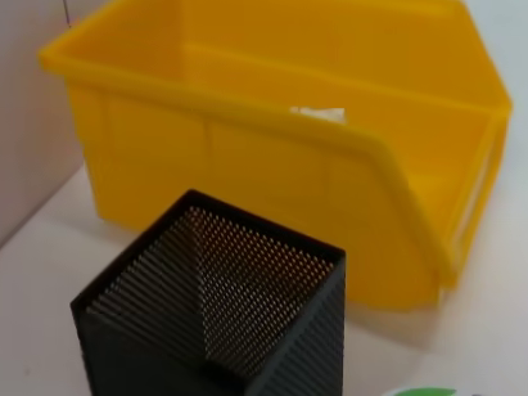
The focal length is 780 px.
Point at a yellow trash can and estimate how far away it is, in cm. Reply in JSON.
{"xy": [185, 30], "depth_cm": 51.7}
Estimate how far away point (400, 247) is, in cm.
36.2
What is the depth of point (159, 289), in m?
0.319
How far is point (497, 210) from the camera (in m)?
0.468
